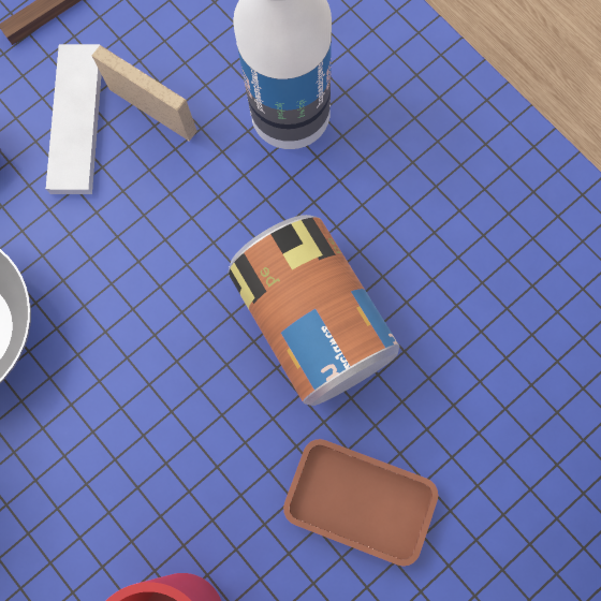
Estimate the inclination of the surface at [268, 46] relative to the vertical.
25 degrees.

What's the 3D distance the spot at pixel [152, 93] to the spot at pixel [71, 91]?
0.087 m.

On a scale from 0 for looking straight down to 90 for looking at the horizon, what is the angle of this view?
13 degrees.

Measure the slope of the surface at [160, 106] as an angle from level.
90 degrees.

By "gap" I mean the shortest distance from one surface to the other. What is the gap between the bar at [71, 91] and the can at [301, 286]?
0.130 m.

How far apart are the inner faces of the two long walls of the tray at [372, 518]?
0.052 m.

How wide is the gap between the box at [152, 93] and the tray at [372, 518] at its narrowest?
0.243 m.

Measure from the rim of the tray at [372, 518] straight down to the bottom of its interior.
0.008 m.

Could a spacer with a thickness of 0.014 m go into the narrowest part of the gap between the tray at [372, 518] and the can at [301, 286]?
Yep.

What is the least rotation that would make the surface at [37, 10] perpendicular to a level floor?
88 degrees.

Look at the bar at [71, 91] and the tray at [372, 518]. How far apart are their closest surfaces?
0.246 m.

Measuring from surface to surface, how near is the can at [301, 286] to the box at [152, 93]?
0.112 m.

